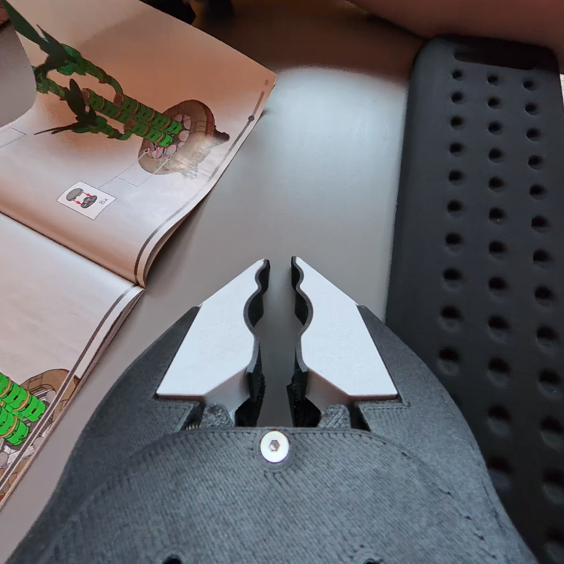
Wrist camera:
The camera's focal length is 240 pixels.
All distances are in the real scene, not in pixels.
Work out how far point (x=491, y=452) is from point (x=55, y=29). 35.2cm
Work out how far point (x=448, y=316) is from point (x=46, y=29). 30.9cm
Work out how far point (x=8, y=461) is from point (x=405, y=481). 20.7cm
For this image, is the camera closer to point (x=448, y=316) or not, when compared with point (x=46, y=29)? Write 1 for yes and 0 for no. 1
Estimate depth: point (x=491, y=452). 10.8cm
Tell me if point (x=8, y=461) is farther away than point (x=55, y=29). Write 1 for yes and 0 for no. 0
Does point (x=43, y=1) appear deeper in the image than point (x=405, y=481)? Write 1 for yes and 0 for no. 1
